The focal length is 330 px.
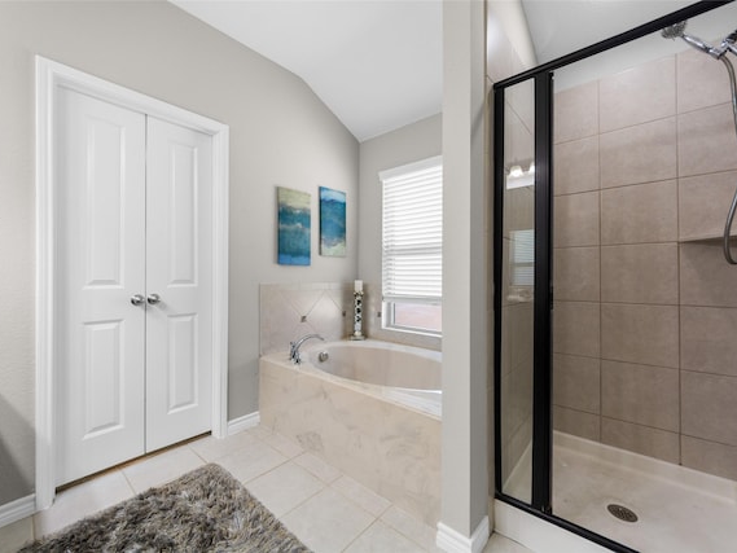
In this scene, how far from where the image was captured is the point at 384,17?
205 cm

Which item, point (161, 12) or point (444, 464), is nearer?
point (444, 464)

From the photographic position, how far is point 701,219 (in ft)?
5.15

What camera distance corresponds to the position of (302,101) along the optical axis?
2.62 metres

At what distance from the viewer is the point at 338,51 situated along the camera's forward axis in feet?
7.63

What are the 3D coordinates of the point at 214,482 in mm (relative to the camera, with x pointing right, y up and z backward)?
(-764, -1026, -1643)

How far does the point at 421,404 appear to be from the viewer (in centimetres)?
144

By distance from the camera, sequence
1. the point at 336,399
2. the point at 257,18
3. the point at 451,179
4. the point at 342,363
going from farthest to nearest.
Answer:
the point at 342,363
the point at 257,18
the point at 336,399
the point at 451,179

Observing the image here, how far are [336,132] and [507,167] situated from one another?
195cm

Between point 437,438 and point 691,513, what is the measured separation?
1190 mm

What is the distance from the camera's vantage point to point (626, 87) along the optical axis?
1784 mm

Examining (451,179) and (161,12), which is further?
(161,12)

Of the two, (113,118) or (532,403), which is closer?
(532,403)

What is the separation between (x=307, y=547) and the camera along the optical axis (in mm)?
1263

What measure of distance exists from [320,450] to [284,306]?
1051 millimetres

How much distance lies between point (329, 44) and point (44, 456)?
2810 millimetres

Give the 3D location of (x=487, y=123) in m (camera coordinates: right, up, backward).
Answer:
(0.48, 0.61, -1.30)

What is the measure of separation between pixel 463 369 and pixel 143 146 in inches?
81.2

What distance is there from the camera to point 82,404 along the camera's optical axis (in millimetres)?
1687

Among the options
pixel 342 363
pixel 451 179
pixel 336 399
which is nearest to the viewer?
pixel 451 179

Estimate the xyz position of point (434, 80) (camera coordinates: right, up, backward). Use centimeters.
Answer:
(49, 142, -237)

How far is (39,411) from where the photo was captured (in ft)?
4.93

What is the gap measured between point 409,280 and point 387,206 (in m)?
0.70
